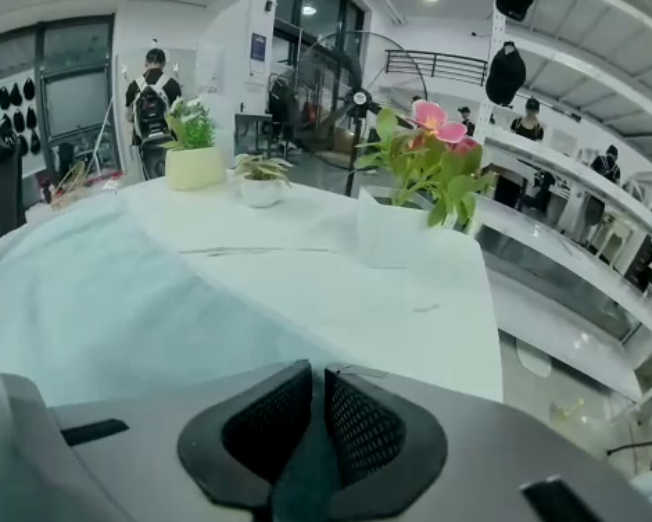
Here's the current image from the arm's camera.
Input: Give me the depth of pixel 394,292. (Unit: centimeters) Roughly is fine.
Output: 18
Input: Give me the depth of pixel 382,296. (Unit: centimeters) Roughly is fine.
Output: 17
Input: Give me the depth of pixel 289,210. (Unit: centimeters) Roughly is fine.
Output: 31
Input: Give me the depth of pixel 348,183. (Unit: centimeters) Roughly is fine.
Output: 132
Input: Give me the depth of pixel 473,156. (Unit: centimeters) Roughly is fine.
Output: 14
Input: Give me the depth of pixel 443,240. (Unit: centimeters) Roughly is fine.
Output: 28
